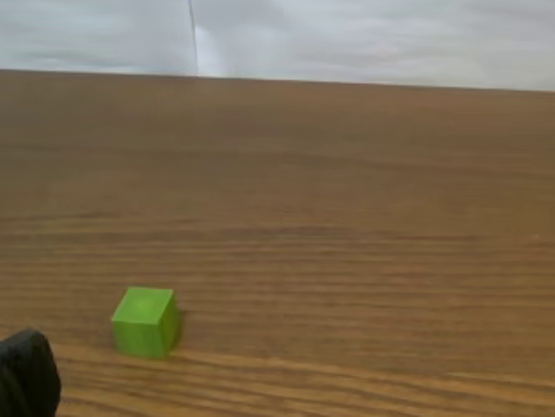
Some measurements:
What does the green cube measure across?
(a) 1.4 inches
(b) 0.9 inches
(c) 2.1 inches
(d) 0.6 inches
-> (a)
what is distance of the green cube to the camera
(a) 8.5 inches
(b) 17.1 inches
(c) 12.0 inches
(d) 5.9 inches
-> (c)
